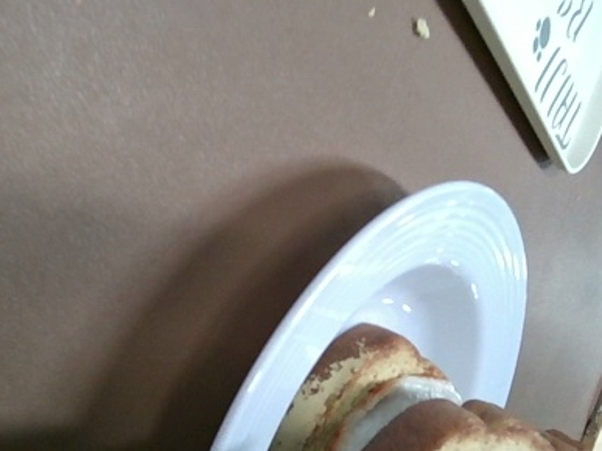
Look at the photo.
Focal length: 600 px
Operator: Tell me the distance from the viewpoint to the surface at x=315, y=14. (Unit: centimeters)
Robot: 18.0
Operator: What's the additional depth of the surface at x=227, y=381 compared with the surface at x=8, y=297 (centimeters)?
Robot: 6.2
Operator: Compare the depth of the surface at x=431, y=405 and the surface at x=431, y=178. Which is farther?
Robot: surface at x=431, y=178
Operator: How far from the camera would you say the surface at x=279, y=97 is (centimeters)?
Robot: 17.7
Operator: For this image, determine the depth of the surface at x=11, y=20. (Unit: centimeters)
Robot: 11.6
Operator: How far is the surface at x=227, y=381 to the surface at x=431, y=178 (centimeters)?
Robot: 12.8
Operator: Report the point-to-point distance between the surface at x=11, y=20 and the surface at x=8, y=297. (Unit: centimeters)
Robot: 5.5
